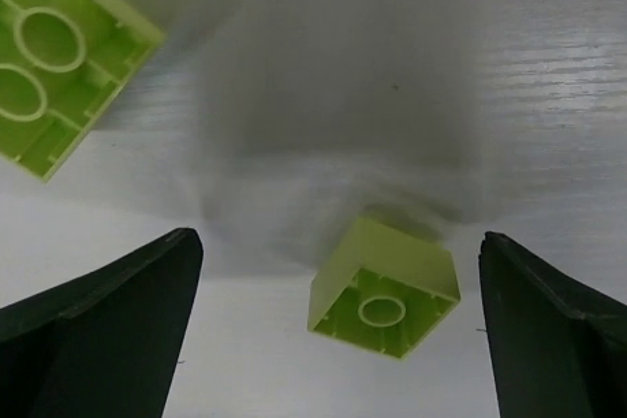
If a tool must reach the smaller green brick located at (387, 284) from the side not facing the sorted green brick located at (38, 48), is that right or left, from the camera's view?
A. right
B. left
A. right
If the picture were flipped upside down, would the sorted green brick located at (38, 48) be above the smaller green brick located at (387, 284)?
A. yes
B. no
B. no
Scanning the photo from the right edge inward, does the sorted green brick located at (38, 48) show up earlier than the smaller green brick located at (387, 284)?
A. yes
B. no
B. no
